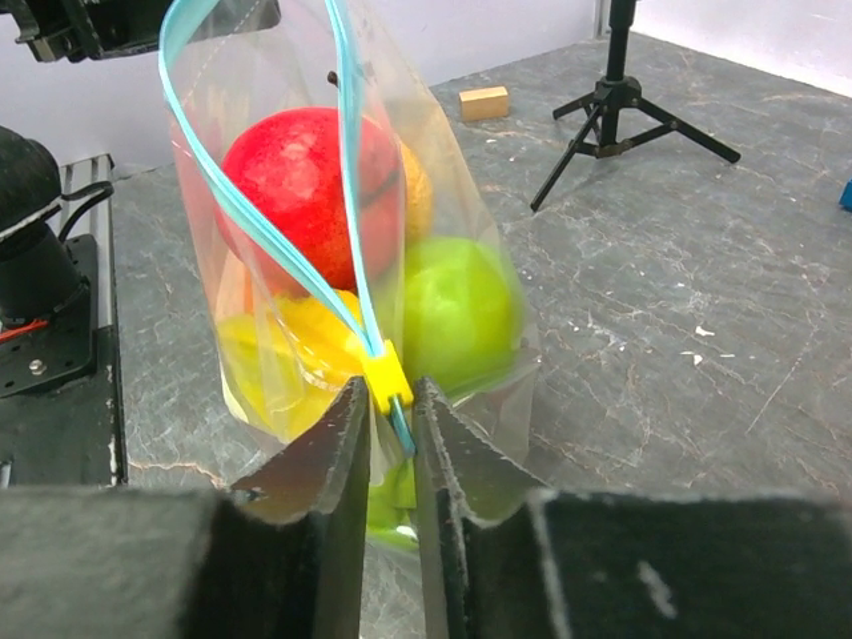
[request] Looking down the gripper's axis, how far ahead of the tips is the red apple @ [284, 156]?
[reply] approx. 9.9 centimeters
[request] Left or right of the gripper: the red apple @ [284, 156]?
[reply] left
